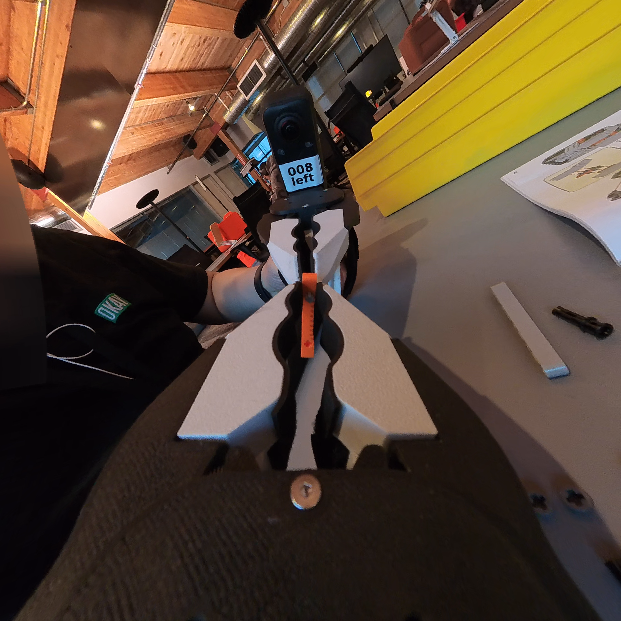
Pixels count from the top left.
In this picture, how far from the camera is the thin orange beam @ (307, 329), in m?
0.146 metres
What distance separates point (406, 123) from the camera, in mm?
306 millimetres
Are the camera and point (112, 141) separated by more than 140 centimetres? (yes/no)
yes
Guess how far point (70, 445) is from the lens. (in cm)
22.7 centimetres
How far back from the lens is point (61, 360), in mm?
252 millimetres
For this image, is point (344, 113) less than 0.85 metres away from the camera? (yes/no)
no
